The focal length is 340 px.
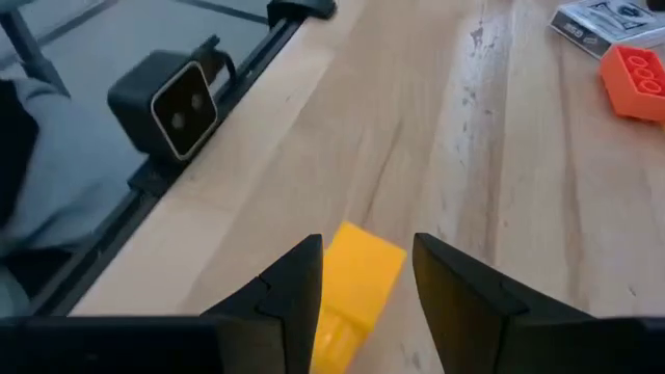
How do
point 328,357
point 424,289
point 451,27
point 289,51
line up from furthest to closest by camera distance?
point 451,27
point 289,51
point 328,357
point 424,289

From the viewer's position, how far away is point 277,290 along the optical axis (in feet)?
0.22

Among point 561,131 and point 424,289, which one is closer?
point 424,289

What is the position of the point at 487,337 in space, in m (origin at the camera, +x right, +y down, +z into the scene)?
(0.029, 0.028, 0.063)

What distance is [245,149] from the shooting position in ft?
0.70

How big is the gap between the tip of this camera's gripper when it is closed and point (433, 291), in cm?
2.7

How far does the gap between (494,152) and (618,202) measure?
0.08m

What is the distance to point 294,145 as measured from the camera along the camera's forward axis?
0.715 ft

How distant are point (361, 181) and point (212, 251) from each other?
9.3 centimetres

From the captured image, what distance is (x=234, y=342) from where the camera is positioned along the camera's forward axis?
0.04m

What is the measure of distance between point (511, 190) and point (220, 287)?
0.581ft

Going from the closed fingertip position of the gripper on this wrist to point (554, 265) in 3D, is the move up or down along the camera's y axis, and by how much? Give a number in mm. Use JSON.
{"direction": "down", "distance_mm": 22}

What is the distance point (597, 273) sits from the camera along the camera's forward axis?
18.0cm

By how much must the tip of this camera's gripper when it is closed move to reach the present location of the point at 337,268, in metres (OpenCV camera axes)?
(-0.009, 0.014, 0.030)

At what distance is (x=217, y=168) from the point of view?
0.20 m

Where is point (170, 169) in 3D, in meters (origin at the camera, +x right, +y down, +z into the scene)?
(-0.096, -0.012, 0.198)

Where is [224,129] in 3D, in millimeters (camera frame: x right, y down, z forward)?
(-72, -40, 222)

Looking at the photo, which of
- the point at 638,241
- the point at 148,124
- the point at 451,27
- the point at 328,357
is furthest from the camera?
the point at 451,27

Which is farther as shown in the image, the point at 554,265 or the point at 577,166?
the point at 577,166

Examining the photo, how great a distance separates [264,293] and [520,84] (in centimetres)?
28.3

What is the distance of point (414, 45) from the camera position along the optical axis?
29.3 cm

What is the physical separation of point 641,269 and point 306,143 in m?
0.20

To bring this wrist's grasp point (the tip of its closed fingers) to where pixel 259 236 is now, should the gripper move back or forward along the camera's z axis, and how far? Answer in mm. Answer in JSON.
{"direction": "forward", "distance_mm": 71}

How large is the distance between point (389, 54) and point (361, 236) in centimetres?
19.2

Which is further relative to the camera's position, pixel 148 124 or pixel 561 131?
pixel 561 131

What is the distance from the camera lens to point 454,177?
0.21m

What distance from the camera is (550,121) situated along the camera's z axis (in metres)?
0.25
